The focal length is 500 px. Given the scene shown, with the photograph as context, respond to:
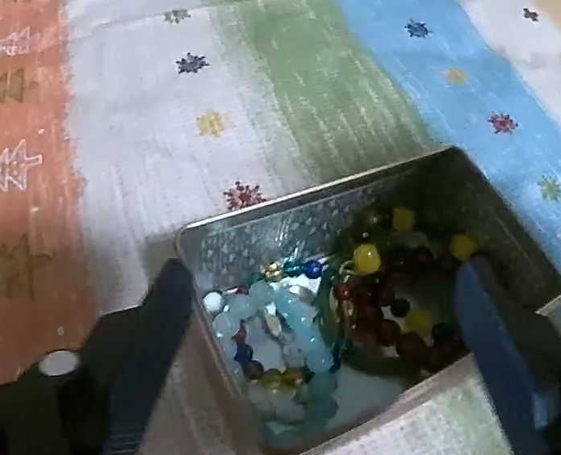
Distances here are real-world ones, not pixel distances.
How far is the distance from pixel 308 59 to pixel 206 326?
238 mm

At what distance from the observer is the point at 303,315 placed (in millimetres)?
228

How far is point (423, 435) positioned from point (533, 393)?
0.164 metres

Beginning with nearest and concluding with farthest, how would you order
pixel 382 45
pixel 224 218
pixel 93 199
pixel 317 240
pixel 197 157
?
pixel 224 218
pixel 317 240
pixel 93 199
pixel 197 157
pixel 382 45

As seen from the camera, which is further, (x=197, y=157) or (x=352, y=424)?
(x=197, y=157)

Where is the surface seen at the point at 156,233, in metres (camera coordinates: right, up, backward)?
(-0.065, -0.004, -0.258)

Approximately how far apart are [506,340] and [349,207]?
5.90 inches

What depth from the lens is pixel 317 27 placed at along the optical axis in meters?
0.365

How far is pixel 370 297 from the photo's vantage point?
24.2 centimetres

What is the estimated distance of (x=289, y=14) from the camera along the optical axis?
0.370 m

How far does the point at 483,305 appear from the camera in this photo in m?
0.099

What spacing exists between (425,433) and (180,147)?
209 mm

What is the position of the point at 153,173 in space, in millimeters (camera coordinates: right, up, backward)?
(-73, 30, -278)

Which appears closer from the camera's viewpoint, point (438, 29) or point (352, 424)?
point (352, 424)

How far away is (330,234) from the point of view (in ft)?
0.797

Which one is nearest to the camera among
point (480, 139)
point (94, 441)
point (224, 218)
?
point (94, 441)

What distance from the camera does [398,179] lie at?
22.8cm

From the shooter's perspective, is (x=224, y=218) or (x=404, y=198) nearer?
(x=224, y=218)

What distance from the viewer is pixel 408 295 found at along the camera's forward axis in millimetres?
248

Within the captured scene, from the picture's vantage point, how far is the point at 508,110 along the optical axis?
0.336m

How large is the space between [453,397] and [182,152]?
0.664 feet

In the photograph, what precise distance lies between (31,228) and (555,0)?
21.13 inches

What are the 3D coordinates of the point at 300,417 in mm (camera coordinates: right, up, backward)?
(8, -87, -215)
